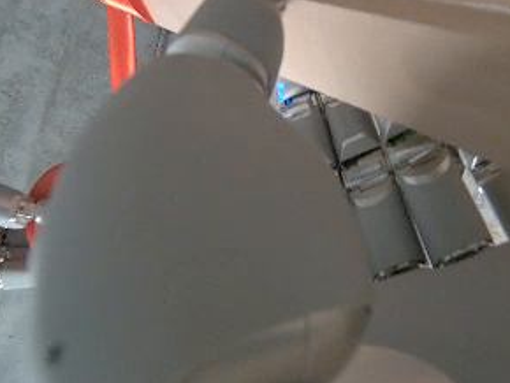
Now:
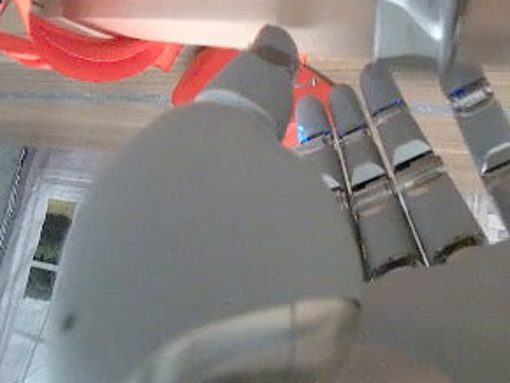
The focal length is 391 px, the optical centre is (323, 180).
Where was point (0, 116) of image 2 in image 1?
out of view
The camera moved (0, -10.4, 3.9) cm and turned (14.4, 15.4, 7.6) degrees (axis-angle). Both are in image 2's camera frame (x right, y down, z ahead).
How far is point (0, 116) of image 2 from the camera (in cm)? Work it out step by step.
Same point in image 1: out of view, so can't triangulate
Estimated depth ≈ 65.5 cm
